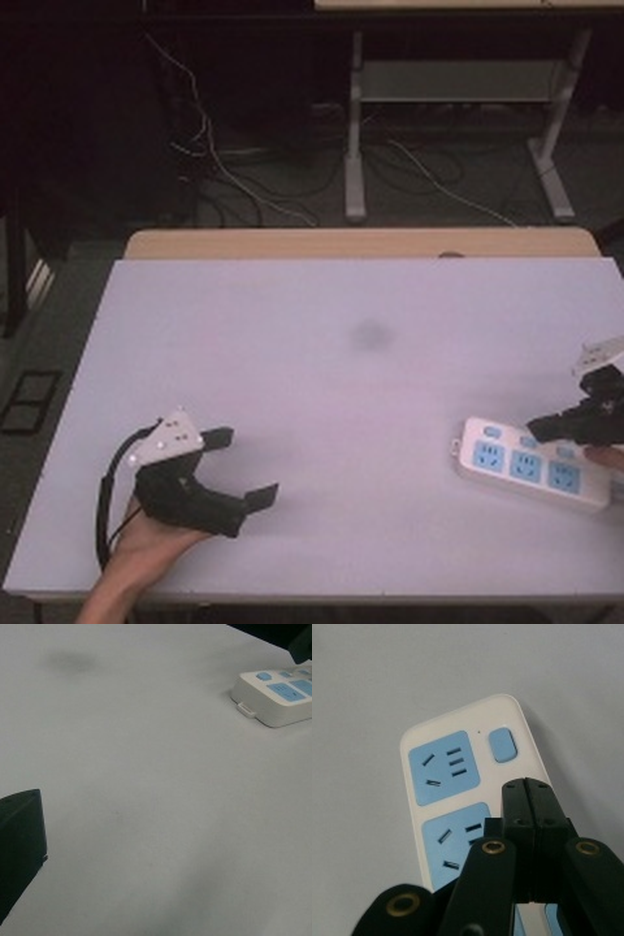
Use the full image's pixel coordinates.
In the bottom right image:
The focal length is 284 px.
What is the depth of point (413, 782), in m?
0.146
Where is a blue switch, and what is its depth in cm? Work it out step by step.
Pixel: (503, 744)
Endpoints: (492, 749), (513, 741)
Size in pixels = √((513 - 492)² + (749 - 741)²) = 22 px
Real size ≈ 1.1 cm
Distance from the camera = focal length × real size / size in pixels = 284 × 1.1 / 22 = 14.2 cm
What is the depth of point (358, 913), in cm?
16.1
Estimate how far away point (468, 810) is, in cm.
13.4
